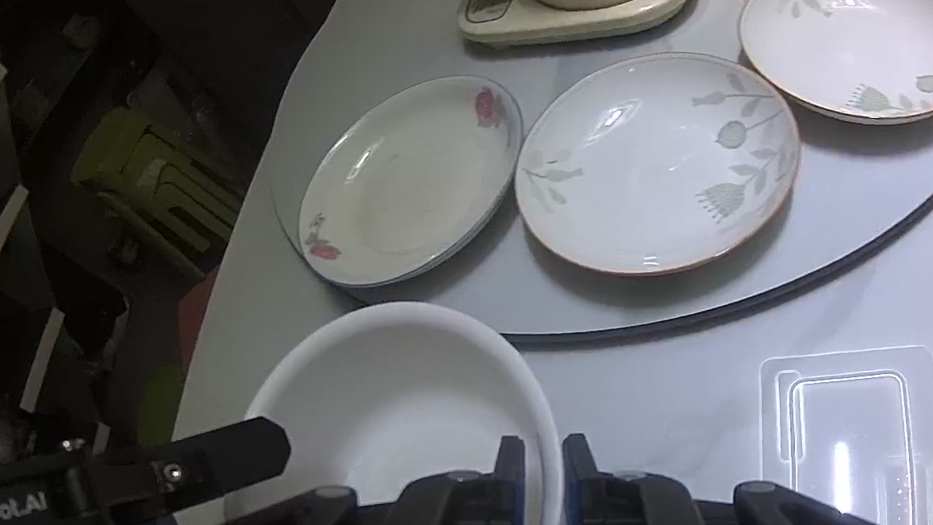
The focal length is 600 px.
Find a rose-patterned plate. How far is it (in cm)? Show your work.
Location: (408, 181)
Edge pixels: (314, 270), (508, 94)
Size in the image = √((508 − 314)² + (270 − 94)²) = 262 px
Actual size ≈ 20.1 cm
Distance from the camera = focal length × actual size / size in the image = 600 × 20.1 / 262 = 46.0 cm
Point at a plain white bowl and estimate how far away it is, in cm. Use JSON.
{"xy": [408, 389], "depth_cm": 18.8}
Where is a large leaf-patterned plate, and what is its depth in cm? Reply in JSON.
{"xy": [655, 164], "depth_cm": 38.9}
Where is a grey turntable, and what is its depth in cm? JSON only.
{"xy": [888, 196], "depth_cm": 32.4}
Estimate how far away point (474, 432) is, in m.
0.178
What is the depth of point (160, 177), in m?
1.430
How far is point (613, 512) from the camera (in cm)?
9.9
